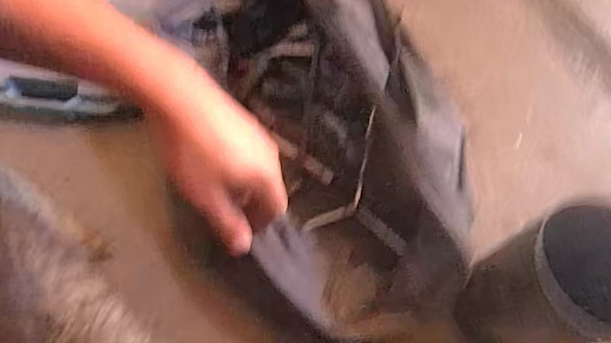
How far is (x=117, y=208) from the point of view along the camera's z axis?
58.4 cm

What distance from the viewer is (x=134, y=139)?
59.7 centimetres

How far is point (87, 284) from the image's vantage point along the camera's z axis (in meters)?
0.333

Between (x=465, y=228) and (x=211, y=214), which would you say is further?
(x=465, y=228)

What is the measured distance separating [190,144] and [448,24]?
1.894 ft

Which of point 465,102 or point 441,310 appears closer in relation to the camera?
point 441,310

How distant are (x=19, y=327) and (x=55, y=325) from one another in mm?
20

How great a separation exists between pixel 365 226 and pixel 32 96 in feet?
1.466

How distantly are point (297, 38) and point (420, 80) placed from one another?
0.183m

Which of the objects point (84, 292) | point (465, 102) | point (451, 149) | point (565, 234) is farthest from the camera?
point (465, 102)

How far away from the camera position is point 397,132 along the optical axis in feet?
1.634

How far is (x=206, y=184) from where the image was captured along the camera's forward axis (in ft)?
1.099

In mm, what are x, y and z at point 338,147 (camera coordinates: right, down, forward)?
(42, -32, 628)

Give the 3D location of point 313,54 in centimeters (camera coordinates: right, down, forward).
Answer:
(1.1, -16.0, 65.2)

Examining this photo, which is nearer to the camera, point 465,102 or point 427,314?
point 427,314

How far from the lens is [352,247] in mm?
559

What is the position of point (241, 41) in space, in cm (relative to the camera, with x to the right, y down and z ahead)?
(-9.3, -18.9, 68.7)

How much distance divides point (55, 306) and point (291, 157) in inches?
14.77

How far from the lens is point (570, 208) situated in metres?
0.419

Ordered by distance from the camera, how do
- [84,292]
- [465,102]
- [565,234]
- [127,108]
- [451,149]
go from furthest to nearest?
[465,102] > [127,108] > [451,149] > [565,234] > [84,292]

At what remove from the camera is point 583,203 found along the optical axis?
0.418 m

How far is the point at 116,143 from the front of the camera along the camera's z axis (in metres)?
0.606

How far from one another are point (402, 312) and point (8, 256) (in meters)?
0.367
